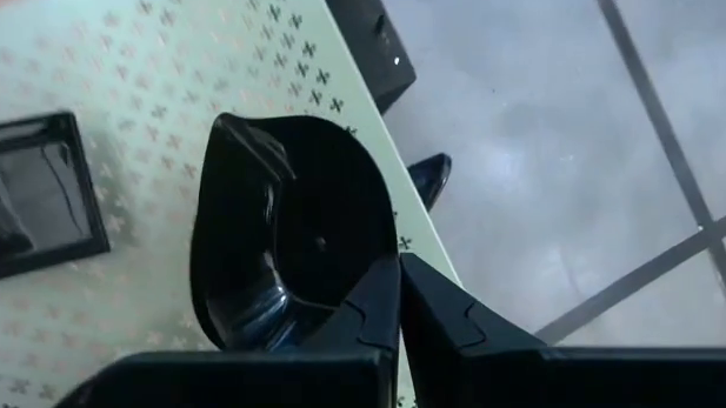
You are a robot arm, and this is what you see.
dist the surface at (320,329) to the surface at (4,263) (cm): 16.5
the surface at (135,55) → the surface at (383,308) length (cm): 18.1
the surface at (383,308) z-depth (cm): 7.1
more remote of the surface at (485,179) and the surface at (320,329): surface at (485,179)
